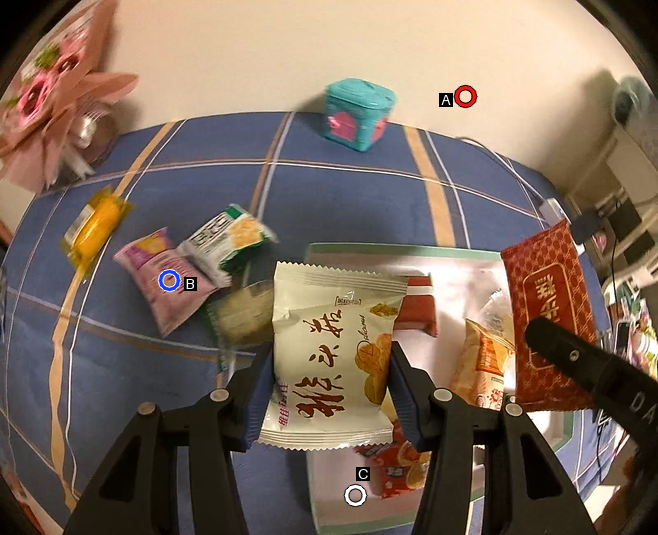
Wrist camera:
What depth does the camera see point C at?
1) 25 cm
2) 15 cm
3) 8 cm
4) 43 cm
2

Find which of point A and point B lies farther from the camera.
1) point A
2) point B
1

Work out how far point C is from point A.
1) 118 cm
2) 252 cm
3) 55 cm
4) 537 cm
3

